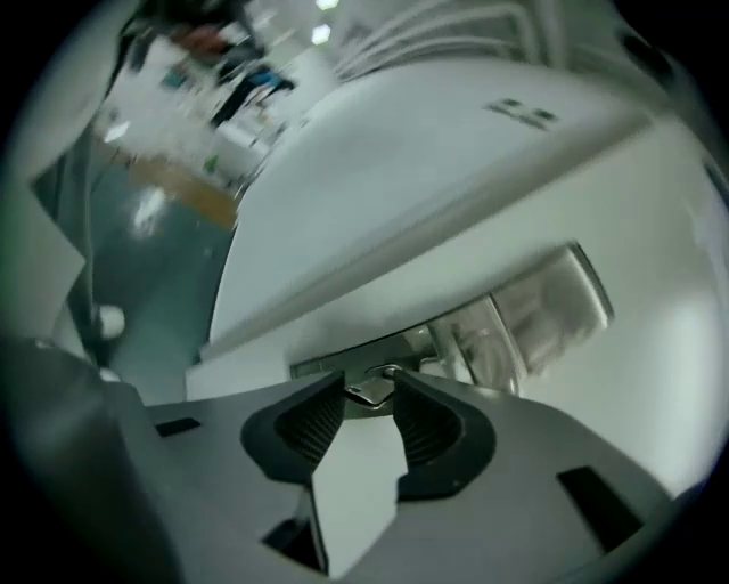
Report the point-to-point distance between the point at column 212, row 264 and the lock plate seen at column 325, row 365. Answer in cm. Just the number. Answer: 106.5
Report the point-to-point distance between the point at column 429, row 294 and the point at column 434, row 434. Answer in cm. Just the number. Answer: 10.0
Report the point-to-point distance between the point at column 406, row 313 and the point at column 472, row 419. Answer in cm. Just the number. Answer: 9.8
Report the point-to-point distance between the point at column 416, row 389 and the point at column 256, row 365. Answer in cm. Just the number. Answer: 24.7
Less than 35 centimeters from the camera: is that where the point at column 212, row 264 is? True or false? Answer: False.
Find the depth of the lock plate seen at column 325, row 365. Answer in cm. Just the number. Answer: 16.5
